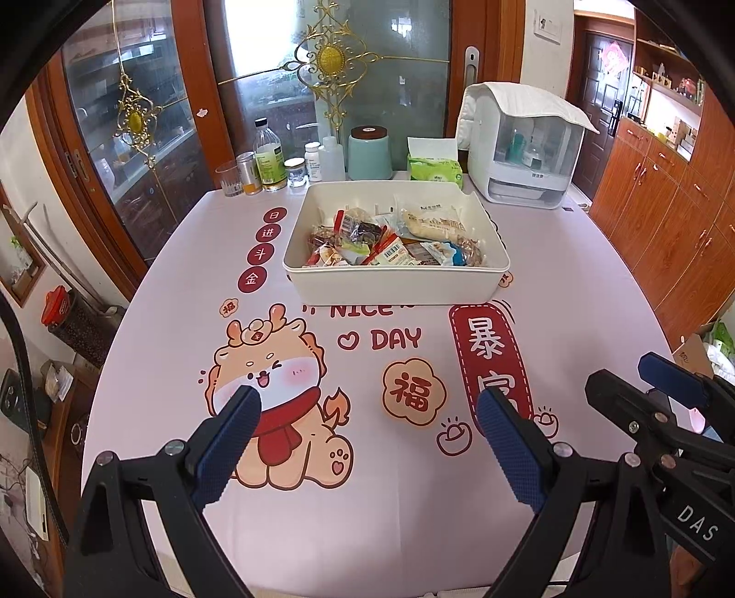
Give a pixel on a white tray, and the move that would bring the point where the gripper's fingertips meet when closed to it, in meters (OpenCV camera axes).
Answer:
(391,288), offset (0.035, -0.067, 0.256)

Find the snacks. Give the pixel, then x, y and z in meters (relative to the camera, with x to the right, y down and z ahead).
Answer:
[391,239], at (0.040, -0.113, 0.435)

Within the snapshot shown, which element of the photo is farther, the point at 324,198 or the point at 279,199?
the point at 279,199

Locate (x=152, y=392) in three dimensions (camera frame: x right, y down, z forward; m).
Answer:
(-0.337, 0.127, 0.339)

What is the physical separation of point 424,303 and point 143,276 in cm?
131.0

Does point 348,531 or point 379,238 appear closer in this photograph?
point 348,531

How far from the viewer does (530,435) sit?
0.07 m

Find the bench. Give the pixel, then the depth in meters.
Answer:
(574,285), 0.440 meters

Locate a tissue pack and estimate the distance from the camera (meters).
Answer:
(434, 168), 0.595 meters

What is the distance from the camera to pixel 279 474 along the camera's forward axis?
11.03 inches

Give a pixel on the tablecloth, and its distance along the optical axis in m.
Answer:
[299,529], 0.240 m

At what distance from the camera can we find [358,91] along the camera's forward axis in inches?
21.85

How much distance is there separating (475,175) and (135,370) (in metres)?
0.84

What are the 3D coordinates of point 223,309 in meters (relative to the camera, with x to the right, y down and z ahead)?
(-0.240, -0.004, 0.434)

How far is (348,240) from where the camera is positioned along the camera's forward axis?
43.9 centimetres

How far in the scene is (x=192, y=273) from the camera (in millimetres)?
496

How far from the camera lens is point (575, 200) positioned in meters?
2.06

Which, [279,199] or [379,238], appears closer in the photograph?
[379,238]

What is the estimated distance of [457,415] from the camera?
0.32m

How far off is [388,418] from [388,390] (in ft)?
0.12

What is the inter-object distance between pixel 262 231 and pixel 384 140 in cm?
35.0

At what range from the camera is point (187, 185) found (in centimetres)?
74.6
